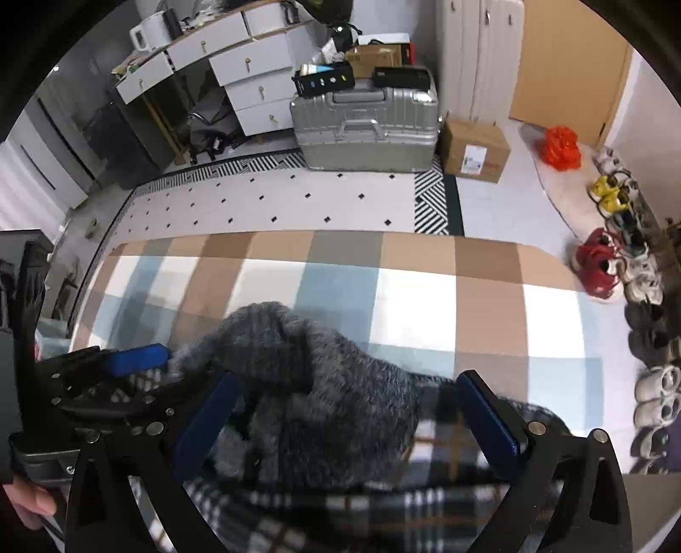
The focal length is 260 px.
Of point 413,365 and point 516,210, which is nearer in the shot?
point 413,365

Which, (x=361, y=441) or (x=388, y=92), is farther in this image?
(x=388, y=92)

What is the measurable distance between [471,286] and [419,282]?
4.3 cm

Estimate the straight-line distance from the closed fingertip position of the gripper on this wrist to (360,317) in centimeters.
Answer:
7.1

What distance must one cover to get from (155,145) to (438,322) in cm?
170.7

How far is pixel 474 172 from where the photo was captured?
79.4 centimetres

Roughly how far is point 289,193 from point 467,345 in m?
0.883

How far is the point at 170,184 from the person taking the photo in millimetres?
1099

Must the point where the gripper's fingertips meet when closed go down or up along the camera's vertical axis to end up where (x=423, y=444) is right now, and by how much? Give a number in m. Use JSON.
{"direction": "down", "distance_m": 0.057}

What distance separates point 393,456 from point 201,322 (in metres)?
0.190

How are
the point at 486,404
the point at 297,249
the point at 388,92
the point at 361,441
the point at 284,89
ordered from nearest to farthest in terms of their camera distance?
1. the point at 486,404
2. the point at 361,441
3. the point at 297,249
4. the point at 388,92
5. the point at 284,89

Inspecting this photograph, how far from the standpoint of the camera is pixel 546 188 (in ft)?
2.530

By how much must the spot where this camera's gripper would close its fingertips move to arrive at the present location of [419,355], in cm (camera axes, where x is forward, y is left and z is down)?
(4.9, -4.9, 0.6)

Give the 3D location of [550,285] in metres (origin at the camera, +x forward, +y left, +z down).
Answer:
(0.182, -0.179, -0.010)

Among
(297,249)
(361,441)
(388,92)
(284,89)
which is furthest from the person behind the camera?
(284,89)

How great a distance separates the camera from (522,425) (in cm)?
6.5

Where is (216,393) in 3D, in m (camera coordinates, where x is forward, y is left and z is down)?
(0.086, 0.050, 0.037)

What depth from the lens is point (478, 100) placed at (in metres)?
0.639

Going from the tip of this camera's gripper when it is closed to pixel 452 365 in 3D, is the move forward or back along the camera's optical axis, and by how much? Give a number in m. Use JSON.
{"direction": "forward", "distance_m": 0.042}

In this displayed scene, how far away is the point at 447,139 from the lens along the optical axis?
2.472ft

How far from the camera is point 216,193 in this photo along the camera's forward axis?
3.180 feet

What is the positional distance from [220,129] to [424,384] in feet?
4.512

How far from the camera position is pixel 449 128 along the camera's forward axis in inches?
28.02

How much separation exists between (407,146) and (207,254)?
72.9cm

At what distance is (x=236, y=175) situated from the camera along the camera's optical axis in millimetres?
1004

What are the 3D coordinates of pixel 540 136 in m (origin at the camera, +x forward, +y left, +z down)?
(0.913, -1.024, -0.851)

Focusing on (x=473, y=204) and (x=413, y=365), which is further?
(x=473, y=204)
